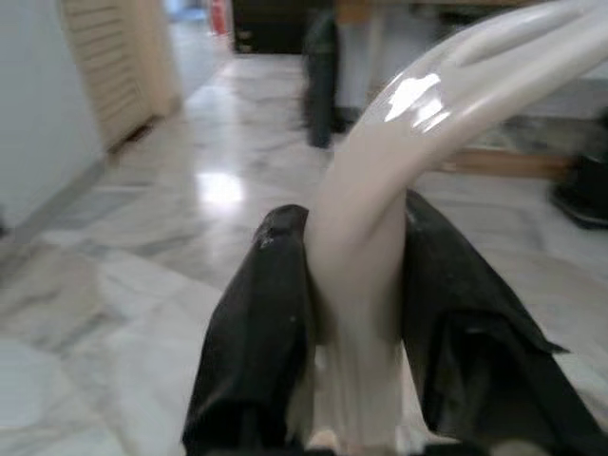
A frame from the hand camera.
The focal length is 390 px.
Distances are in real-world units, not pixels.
Query: What's the as-the-crow-flies distance from the spot at pixel (33,405) to the spot at pixel (323,309)?
Result: approximately 108.7 cm
Query: Along the viewing direction, how far away is the spot at pixel (163,425)?
Result: approximately 84.1 cm
Query: From where this photo was taken, how far away is the spot at pixel (28,409)?
Result: approximately 86.6 cm
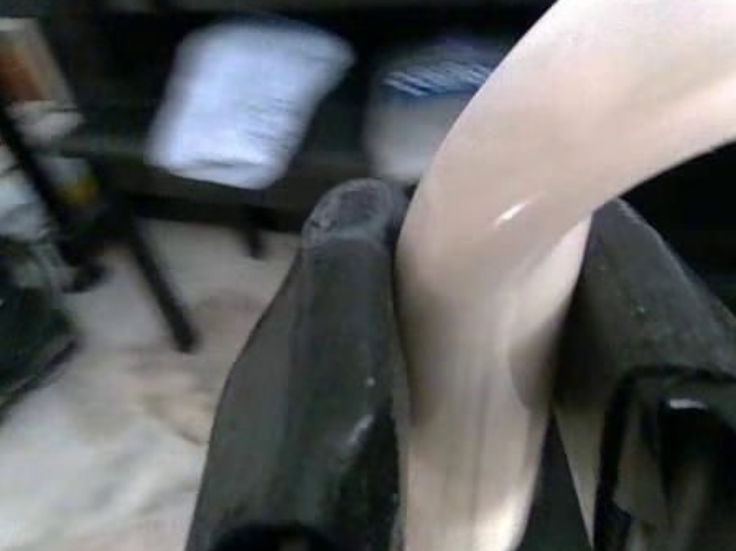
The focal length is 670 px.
Query: What's the as-the-crow-flies distance from the dustpan handle near (527,249) to the spot at pixel (684,63)?
Result: approximately 3.7 cm
Query: Along the viewing direction, how far away is the spot at pixel (626,270)?
Result: approximately 6.6 cm
Query: From where this photo was taken, how far away is the spot at pixel (684,63)?
Result: approximately 7.8 cm
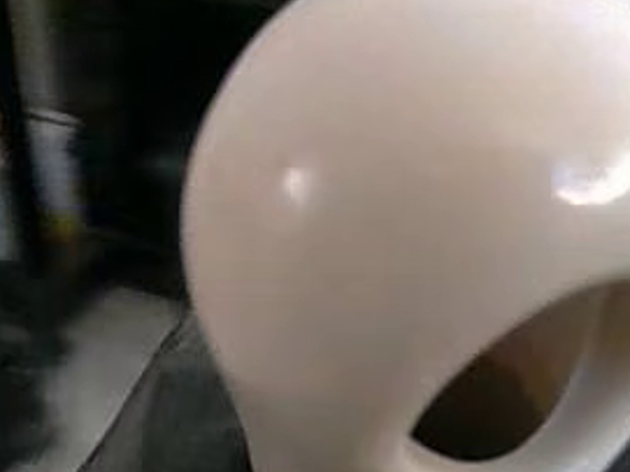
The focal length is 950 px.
Query: What's the as-the-crow-flies distance from the spot at pixel (519,66) to the broom handle near (454,305)?
Result: approximately 1.9 cm
Query: Along the viewing direction, how far away is the broom handle near (454,305)?
Result: approximately 7.2 cm
Query: From where this photo was taken, how far away is the spot at pixel (382,215)?
Result: approximately 7.1 cm
